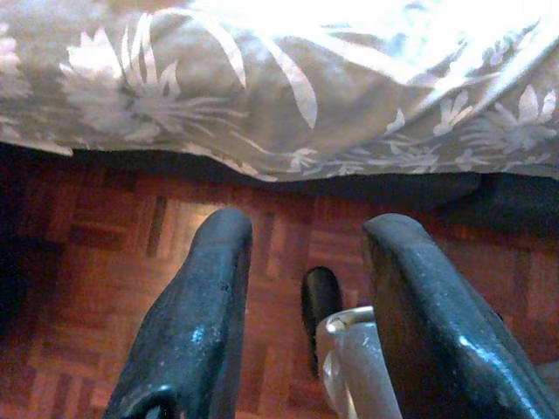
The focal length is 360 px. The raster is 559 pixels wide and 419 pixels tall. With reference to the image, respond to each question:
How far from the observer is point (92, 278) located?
0.70 metres

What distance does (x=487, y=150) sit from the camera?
35.2cm

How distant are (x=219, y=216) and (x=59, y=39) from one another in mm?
330

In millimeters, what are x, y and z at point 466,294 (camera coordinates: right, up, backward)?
(34, -15, -62)

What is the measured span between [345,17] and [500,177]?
0.30 m

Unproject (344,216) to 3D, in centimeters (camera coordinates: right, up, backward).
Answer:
(12.5, -1.3, -68.2)

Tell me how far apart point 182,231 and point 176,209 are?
0.157 feet

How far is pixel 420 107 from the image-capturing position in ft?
0.98

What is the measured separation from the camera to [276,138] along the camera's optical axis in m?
0.35

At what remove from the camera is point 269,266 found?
2.234ft

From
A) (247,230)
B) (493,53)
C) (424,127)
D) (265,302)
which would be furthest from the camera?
(265,302)

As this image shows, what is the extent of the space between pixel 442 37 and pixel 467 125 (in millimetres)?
80

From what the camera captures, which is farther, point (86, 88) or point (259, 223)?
point (259, 223)

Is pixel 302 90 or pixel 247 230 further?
pixel 302 90

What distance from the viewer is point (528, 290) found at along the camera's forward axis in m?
0.67

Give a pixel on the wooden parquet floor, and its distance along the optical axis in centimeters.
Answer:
(96, 261), 70.3 centimeters

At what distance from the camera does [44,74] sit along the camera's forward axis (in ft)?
1.06

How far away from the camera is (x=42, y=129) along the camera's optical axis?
1.359 feet
